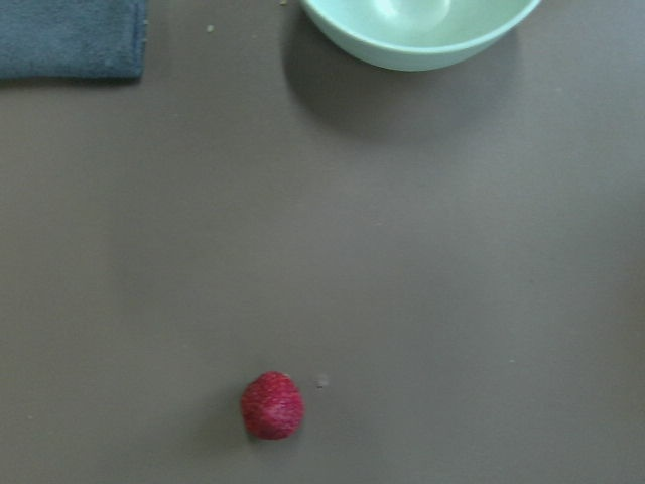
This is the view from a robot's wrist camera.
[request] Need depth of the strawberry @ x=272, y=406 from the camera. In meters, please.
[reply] Approximately 0.22 meters
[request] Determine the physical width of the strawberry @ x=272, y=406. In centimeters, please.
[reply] Approximately 3 centimeters
